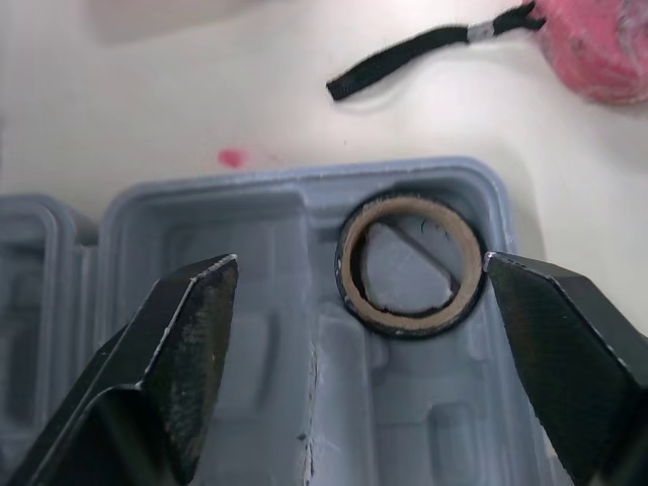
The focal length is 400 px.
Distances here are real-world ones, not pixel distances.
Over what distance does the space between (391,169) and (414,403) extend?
0.067 metres

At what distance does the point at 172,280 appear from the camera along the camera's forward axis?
7.4cm

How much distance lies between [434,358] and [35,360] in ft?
0.393

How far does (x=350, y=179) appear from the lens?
117 mm

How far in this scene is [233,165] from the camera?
14.2cm

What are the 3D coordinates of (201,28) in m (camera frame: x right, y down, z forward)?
(-0.048, -0.084, 0.154)

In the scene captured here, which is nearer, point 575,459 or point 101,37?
point 575,459

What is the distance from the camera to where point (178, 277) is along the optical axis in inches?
2.98

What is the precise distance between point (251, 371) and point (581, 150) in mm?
131

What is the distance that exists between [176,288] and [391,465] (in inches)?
3.14

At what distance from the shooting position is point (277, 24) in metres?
0.151

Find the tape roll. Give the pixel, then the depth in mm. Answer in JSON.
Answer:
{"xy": [405, 322], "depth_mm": 114}

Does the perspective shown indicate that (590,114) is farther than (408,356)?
Yes

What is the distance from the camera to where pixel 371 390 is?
0.370 feet

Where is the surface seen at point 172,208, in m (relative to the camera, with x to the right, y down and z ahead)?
(-0.048, -0.011, 0.125)

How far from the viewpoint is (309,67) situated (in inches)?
5.78

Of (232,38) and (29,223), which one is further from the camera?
(232,38)

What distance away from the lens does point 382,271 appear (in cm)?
11.9
